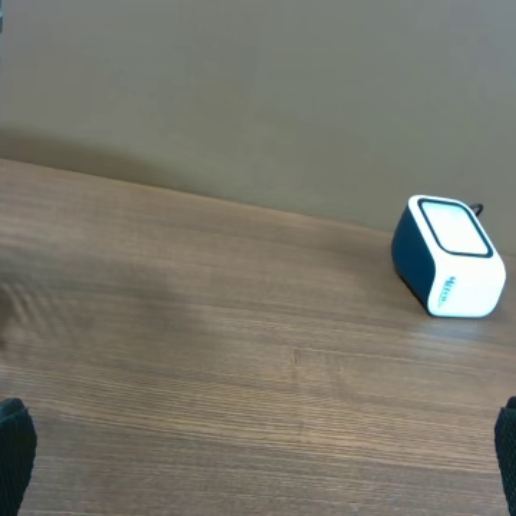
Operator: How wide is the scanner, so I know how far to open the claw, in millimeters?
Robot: approximately 100 mm
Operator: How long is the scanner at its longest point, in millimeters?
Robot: approximately 147 mm
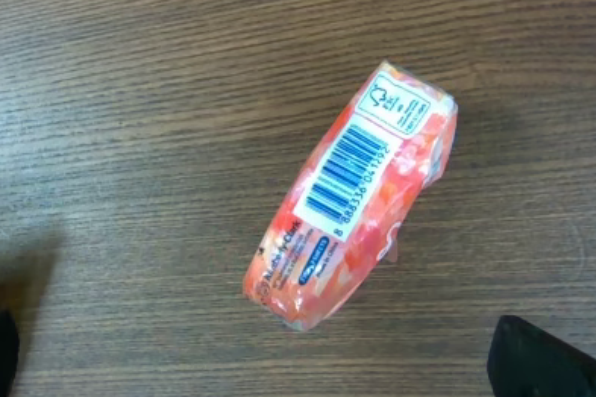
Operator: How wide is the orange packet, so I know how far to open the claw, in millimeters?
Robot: approximately 31 mm
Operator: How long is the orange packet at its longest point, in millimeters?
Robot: approximately 72 mm
